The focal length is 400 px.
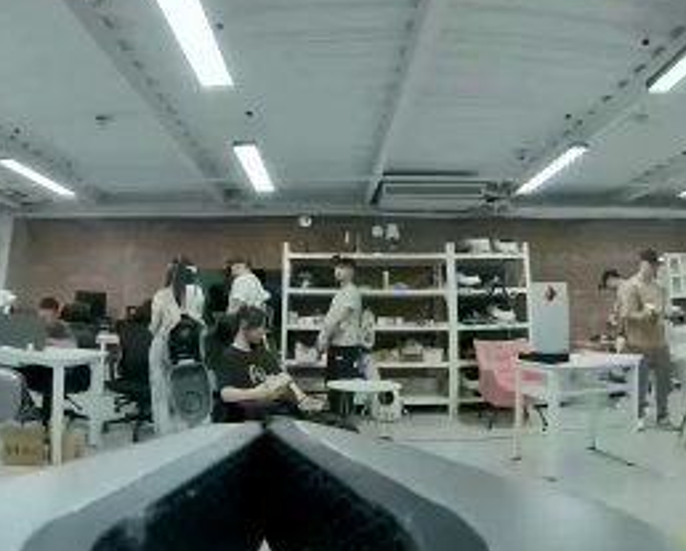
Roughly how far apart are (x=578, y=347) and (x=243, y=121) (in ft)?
15.65

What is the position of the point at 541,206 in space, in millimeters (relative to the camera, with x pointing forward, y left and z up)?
(5128, -2631, 858)

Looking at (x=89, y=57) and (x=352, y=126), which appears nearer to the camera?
(x=89, y=57)

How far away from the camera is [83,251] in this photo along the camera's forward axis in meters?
4.55

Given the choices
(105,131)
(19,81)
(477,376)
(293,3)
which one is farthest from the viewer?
(477,376)

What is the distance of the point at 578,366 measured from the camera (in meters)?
2.50

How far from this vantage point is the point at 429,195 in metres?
4.74

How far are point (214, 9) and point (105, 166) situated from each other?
3.01m

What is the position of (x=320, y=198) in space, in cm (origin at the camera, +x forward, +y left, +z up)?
(489.4, 26.6, 94.8)

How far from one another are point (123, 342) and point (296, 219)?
8.074 feet

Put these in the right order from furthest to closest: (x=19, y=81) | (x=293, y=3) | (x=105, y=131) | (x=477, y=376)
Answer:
(x=477, y=376) > (x=105, y=131) > (x=19, y=81) > (x=293, y=3)

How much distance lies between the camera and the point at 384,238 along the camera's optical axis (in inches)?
192.69

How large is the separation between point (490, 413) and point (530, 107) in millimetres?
3187

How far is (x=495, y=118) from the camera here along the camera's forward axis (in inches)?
139.01

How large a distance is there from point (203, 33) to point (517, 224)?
460.8 cm

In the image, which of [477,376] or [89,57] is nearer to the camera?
[89,57]

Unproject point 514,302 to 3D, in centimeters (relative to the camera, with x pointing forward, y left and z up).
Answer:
(484.5, -207.9, -34.2)

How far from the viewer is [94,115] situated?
9.865 feet

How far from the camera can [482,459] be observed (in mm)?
3082

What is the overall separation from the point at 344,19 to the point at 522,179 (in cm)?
318.5

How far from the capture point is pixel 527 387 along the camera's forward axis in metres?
3.00

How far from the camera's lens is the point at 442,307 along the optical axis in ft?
15.92

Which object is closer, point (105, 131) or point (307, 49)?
point (307, 49)
